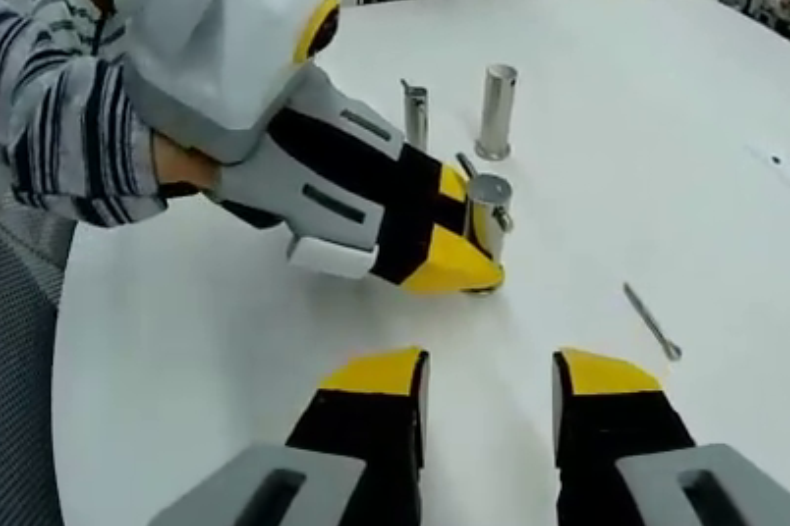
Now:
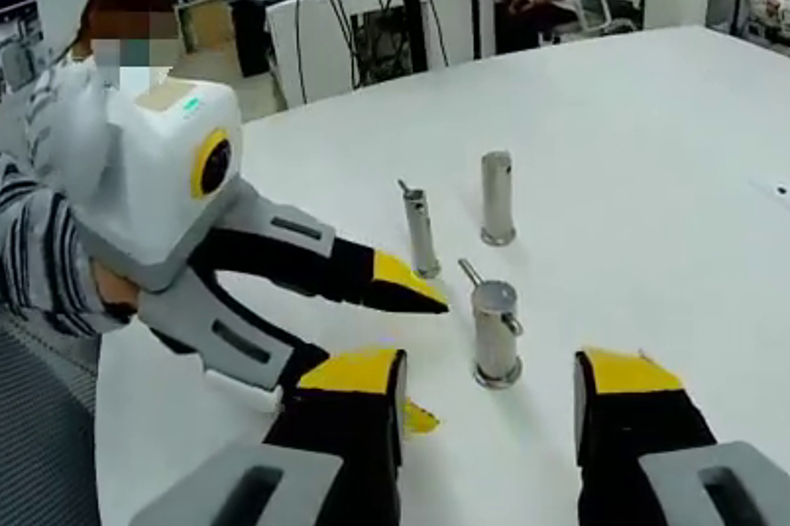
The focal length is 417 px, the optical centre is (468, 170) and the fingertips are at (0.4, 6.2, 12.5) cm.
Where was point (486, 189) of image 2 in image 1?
[487, 101]
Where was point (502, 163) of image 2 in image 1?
[507, 76]
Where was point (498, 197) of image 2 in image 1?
[498, 109]
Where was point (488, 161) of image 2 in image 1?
[493, 73]
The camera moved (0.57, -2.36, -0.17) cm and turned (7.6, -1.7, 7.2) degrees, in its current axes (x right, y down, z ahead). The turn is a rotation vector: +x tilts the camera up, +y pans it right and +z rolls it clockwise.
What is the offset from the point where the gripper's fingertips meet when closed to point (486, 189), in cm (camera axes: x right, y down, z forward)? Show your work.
Same point in image 1: (487, 101)
Lens distortion: small
With the camera's turn undone = (487, 101) rotated by (-7.6, 1.7, -7.2) degrees = (494, 154)
Disparity in y = 154 - 189 = -35 px
Pixels from centre = 154 - 170 = -16 px
Depth = (focal length · move down - pixels from centre · move ahead) / disparity = (417 · (-2.36) - (-16) · (-0.17)) / (-35) = (-984.12 - 2.72) / (-35) = -986.84 / (-35) = 28.2 cm
Right of the camera = (x - centre x) · depth / focal length = (486 - 468) · 28.2 / 417 = 1.2 cm
Down from the camera = (y - centre y) · depth / focal length = (189 - 170) · 28.2 / 417 = 1.3 cm
From the fingertips = (right, down, depth) - fingertips = (1.2, 1.3, 28.2) - (0.4, 6.2, 12.5) = (0.8, -4.9, 15.7) cm
Between the fingers? no
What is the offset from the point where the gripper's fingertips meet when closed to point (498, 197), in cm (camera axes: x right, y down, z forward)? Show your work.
Same point in image 1: (498, 109)
Lens distortion: small
With the camera's turn undone = (498, 109) rotated by (-7.6, 1.7, -7.2) degrees = (506, 161)
Disparity in y = 161 - 197 = -36 px
Pixels from centre = 161 - 170 = -9 px
Depth = (focal length · move down - pixels from centre · move ahead) / disparity = (417 · (-2.36) - (-9) · (-0.17)) / (-36) = (-984.12 - 1.53) / (-36) = -985.65 / (-36) = 27.4 cm
Right of the camera = (x - centre x) · depth / focal length = (498 - 468) · 27.4 / 417 = 2.0 cm
Down from the camera = (y - centre y) · depth / focal length = (197 - 170) · 27.4 / 417 = 1.8 cm
From the fingertips = (right, down, depth) - fingertips = (2.0, 1.8, 27.4) - (0.4, 6.2, 12.5) = (1.6, -4.4, 14.9) cm
Between the fingers? no
